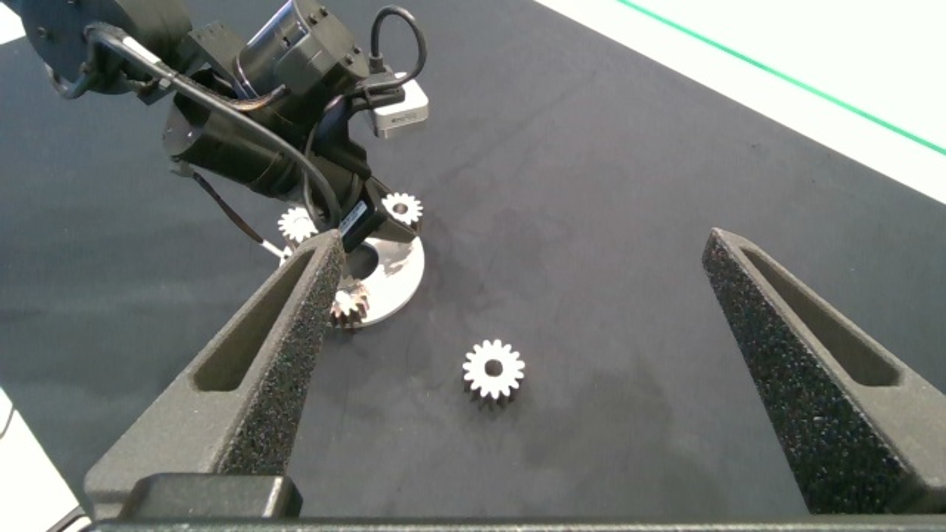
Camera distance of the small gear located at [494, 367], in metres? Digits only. 0.410
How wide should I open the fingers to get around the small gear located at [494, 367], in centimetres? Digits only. 4.8
